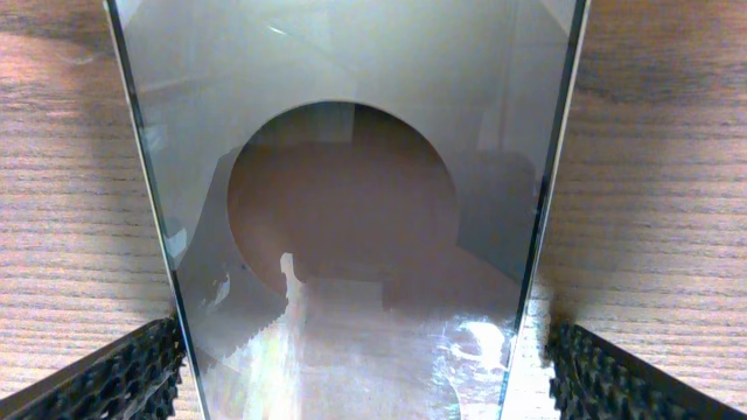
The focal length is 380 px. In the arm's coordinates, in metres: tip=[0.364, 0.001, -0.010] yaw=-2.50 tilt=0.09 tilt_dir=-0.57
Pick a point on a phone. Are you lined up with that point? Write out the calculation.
Phone: at (348, 123)
Spot straight below the gripper: (372, 344)
Offset right in the picture ≈ -0.004 m
Offset up in the picture ≈ 0.057 m
Picture right, in the arm's axes = (cos(yaw), sin(yaw)) = (cos(-2.50), sin(-2.50)) = (-0.801, -0.598)
Picture up, in the arm's axes = (-sin(yaw), cos(yaw)) = (0.598, -0.801)
Move = offset right * picture right + offset up * picture up = -0.004 * (-0.801, -0.598) + 0.057 * (0.598, -0.801) = (0.037, -0.043) m
Goal = tip + move = (0.364, 0.001) + (0.037, -0.043) = (0.401, -0.042) m
Length of the move = sqrt(0.037^2 + (-0.043)^2) = 0.057 m
Lined up (within 0.02 m)? 0.057 >= 0.02, so no
